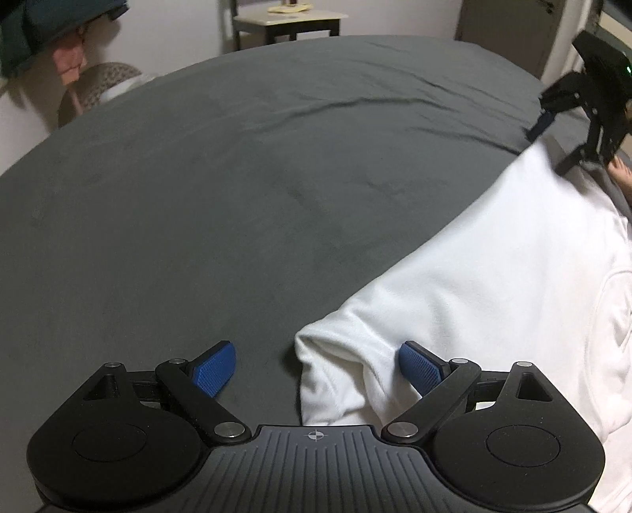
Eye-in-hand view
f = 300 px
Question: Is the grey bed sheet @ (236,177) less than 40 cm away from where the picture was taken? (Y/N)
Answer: Y.

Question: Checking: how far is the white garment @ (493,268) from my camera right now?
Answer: Maybe 16.7 cm.

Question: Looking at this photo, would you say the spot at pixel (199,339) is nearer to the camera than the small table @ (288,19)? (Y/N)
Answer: Y.

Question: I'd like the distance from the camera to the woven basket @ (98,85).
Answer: About 86.8 cm from the camera.

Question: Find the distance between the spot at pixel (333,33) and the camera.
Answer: Maybe 110.4 cm.

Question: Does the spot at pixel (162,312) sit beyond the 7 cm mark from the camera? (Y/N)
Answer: Y.

